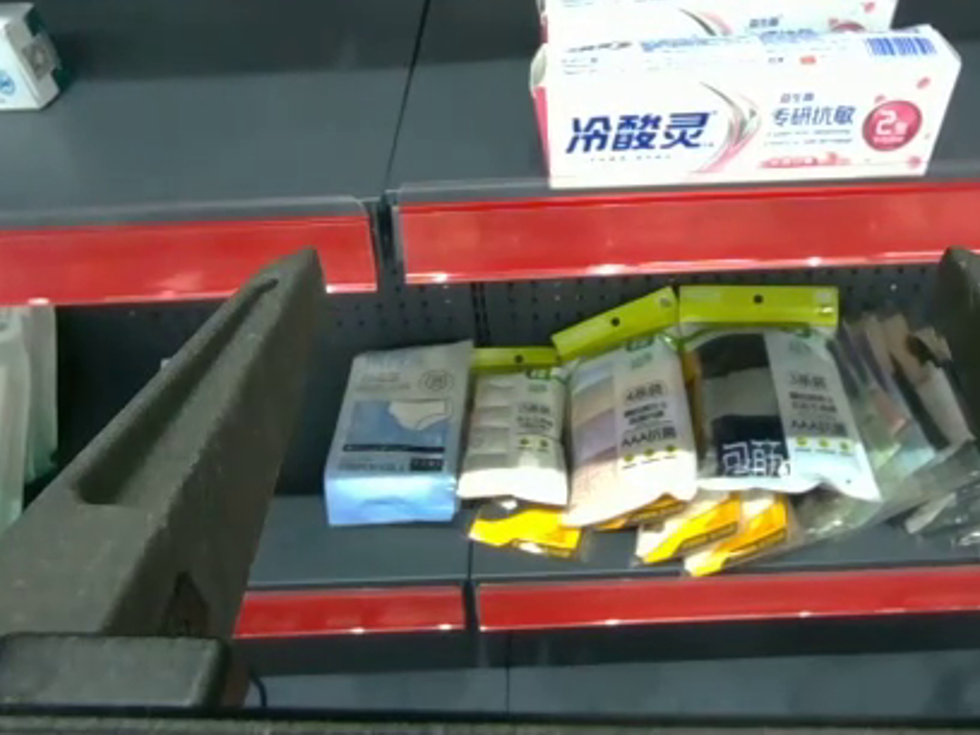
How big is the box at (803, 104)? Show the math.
True size ≈ 18.1 cm
Endpoints: (540, 114), (948, 100)
Size in the image = √((948 − 540)² + (114 − 100)²) = 408 px
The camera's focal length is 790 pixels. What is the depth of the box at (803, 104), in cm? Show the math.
Depth = focal length × true size ÷ size in the image = 790 × 18.1 ÷ 408 = 35.0 cm
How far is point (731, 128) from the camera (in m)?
0.353
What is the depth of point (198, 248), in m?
0.376
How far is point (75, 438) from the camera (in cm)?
81.0
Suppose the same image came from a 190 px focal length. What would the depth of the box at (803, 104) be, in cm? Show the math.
Depth = focal length × true size ÷ size in the image = 190 × 18.1 ÷ 408 = 8.4 cm
